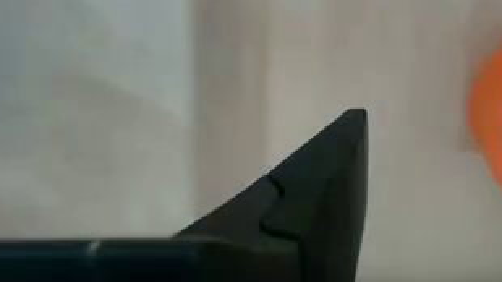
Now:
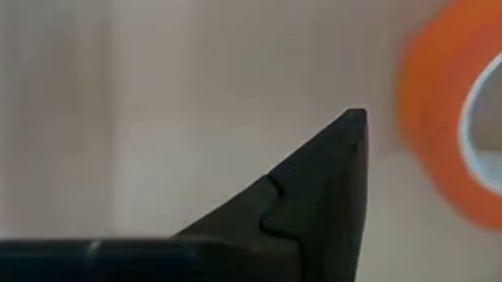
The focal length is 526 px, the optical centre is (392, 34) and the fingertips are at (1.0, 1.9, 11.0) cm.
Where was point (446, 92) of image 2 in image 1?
out of view
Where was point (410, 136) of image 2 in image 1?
[478, 140]
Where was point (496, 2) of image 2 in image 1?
out of view
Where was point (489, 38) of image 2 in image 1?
out of view
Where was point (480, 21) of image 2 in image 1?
out of view
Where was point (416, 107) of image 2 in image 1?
[484, 118]
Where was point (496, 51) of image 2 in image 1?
out of view
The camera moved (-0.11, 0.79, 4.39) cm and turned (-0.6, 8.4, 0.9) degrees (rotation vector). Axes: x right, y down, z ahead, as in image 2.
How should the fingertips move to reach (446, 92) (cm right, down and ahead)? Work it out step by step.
Same point in image 1: out of view, so can't triangulate
Depth by eye ≈ 12.3 cm
Right of the camera = (x - centre x) × depth / focal length = (446 - 392) × 12.3 / 526 = 1.3 cm
Down from the camera = (y - centre y) × depth / focal length = (92 - 34) × 12.3 / 526 = 1.4 cm
Offset = (right, down, depth) - fingertips = (1.3, 1.4, 12.3) - (1.0, 1.9, 11.0) = (0.3, -0.5, 1.3) cm
If I closed now, would that point be between the fingertips? maybe
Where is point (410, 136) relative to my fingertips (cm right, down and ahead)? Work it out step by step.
Same point in image 1: (478, 140)
Lens distortion: small
With the camera's turn undone = (478, 140) rotated by (0.6, -8.4, -0.9) degrees = (402, 132)
Disparity in x = 402 - 410 = -8 px, too small to triangulate
Depth by eye ≈ 13.8 cm
Right of the camera = (x - centre x) × depth / focal length = (410 - 392) × 13.8 / 526 = 0.5 cm
Down from the camera = (y - centre y) × depth / focal length = (136 - 34) × 13.8 / 526 = 2.7 cm
Offset = (right, down, depth) - fingertips = (0.5, 2.7, 13.8) - (1.0, 1.9, 11.0) = (-0.5, 0.8, 2.8) cm
If I closed now, would that point be between the fingertips? no
